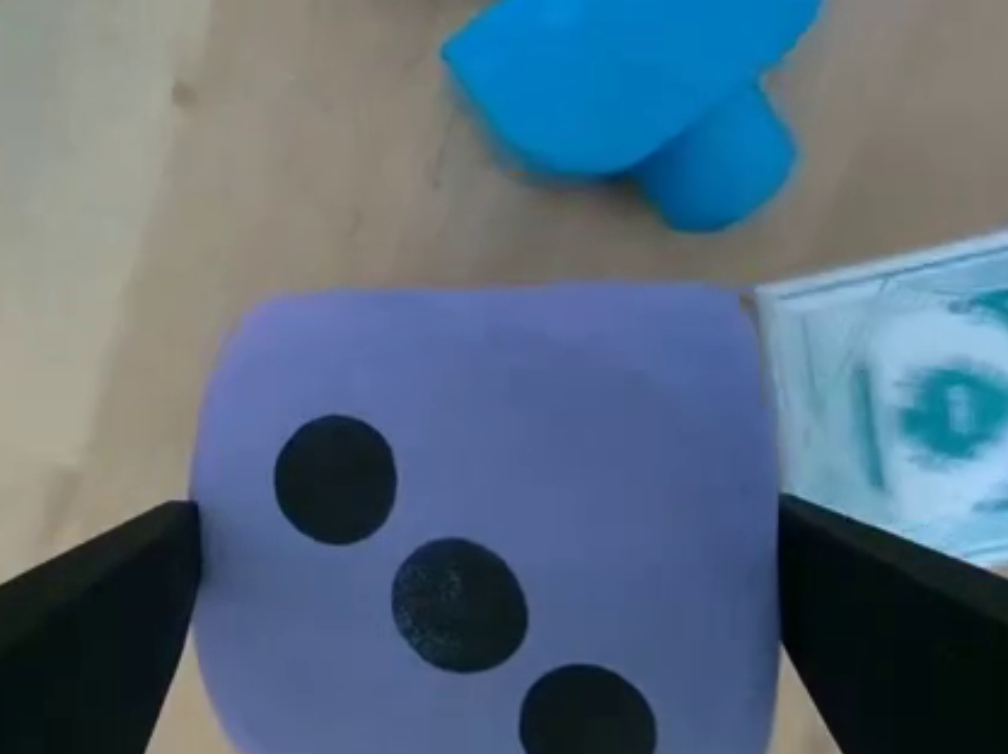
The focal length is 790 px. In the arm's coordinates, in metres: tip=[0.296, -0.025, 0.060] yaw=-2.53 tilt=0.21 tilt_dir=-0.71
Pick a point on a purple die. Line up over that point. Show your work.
Purple die: at (487, 525)
Where the gripper would land: (470, 523)
Error right in the picture ~ 0.002 m
Error up in the picture ~ 0.002 m
Picture right, in the arm's axes = (cos(yaw), sin(yaw)) = (cos(-2.53), sin(-2.53)) = (-0.819, -0.574)
Picture up, in the arm's axes = (-sin(yaw), cos(yaw)) = (0.574, -0.819)
Move = error right * picture right + error up * picture up = 0.002 * (-0.819, -0.574) + 0.002 * (0.574, -0.819) = (0.000, -0.003) m
Goal = tip + move = (0.296, -0.025) + (0.000, -0.003) = (0.296, -0.028) m
Length of the move = sqrt(0.000**2 + (-0.003)**2) = 0.003 m
Already lined up (within 0.02 m)? 0.003 < 0.02, so yes
